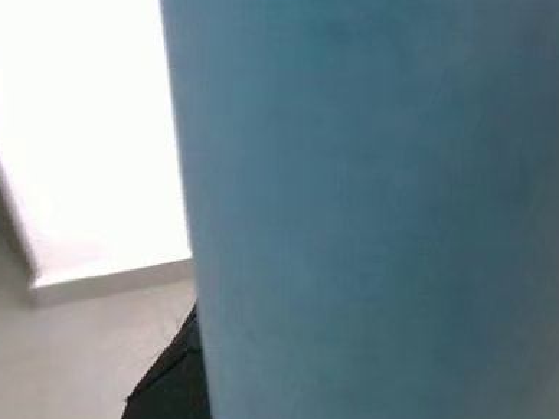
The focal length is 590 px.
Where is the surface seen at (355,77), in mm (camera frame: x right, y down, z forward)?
(6, -9, 41)

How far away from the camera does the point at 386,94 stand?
0.136ft

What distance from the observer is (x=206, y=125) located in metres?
0.05

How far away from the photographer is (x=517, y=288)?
4.3cm

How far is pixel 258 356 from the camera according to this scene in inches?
2.10

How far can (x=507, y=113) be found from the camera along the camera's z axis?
41 mm

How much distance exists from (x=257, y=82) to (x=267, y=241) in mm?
13

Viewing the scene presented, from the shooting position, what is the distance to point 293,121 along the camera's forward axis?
0.04 meters

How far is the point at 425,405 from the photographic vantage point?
0.160 feet

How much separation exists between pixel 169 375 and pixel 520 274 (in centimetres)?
5.1

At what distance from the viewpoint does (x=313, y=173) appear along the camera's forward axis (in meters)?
0.04

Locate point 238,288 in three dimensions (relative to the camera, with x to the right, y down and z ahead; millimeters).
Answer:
(-3, 7, 52)
